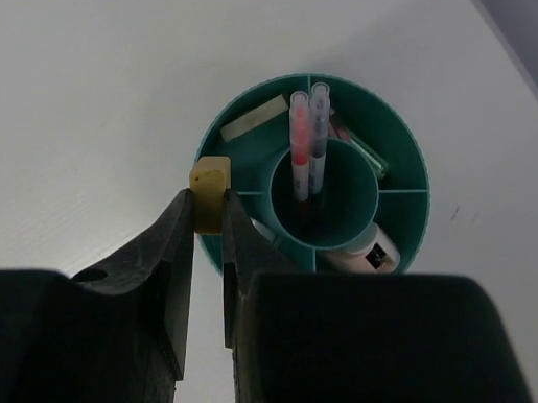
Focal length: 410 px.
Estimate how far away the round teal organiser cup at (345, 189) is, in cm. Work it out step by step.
Actual span ≈ 14.6 cm
Edge pixels: (254, 87), (410, 262)
Span in pixels = √((410 - 254)² + (262 - 87)²) = 234 px
Distance = focal length · actual span / span in pixels = 410 · 14.6 / 234 = 25.6 cm
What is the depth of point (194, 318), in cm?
32.8
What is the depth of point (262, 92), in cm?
27.0
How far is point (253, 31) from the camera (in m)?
0.359
